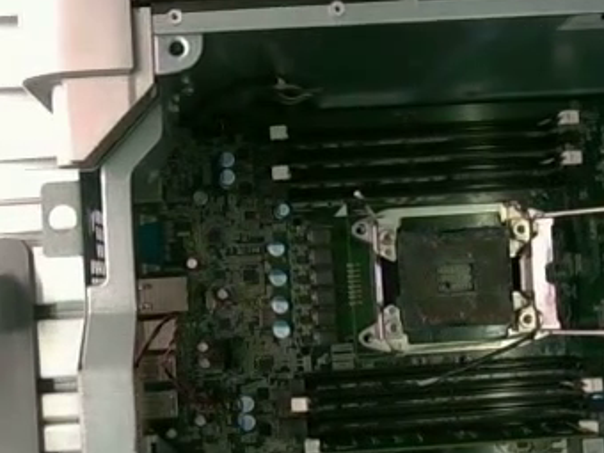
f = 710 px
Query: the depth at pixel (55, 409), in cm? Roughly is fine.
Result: Somewhere near 36 cm.
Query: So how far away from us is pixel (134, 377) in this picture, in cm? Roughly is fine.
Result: Pixel (134, 377) sits about 21 cm away.
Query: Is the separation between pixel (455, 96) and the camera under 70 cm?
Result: Yes
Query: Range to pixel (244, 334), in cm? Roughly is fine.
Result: Its depth is about 36 cm.
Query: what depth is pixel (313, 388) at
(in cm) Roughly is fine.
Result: Its depth is about 36 cm.
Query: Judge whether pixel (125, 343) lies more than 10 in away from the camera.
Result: No
